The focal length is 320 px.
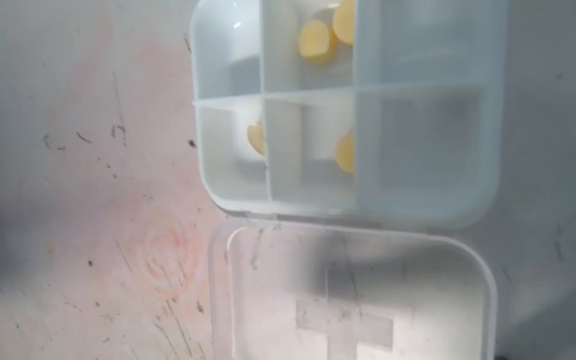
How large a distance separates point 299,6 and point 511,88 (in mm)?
67

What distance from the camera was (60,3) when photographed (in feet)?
0.59

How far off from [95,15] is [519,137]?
0.595ft

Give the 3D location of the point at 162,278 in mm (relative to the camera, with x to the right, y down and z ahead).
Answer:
(-56, 43, 161)

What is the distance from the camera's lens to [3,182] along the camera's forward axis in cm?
22.7

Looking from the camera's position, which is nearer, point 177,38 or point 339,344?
point 339,344

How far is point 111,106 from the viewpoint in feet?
0.55

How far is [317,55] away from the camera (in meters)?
0.10

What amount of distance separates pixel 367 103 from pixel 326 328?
0.08 m

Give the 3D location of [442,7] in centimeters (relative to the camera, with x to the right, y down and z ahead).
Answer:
(4.4, -4.5, 8.3)

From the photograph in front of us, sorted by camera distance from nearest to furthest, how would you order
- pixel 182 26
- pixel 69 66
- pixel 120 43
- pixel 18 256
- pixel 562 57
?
pixel 562 57
pixel 182 26
pixel 120 43
pixel 69 66
pixel 18 256

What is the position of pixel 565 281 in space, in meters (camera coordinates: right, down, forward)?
(0.076, 0.026, 0.072)

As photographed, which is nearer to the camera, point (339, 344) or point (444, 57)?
point (444, 57)

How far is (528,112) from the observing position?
0.07 meters

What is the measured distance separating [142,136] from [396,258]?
12.2 centimetres

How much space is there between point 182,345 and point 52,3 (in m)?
0.17

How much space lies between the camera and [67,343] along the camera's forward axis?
8.30 inches

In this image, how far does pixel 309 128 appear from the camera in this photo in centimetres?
10.7

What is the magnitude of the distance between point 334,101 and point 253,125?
3.3cm

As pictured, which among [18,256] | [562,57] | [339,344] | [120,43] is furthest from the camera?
[18,256]

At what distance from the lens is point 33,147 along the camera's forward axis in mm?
206

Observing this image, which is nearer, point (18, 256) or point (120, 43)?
point (120, 43)

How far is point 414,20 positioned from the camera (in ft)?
0.29
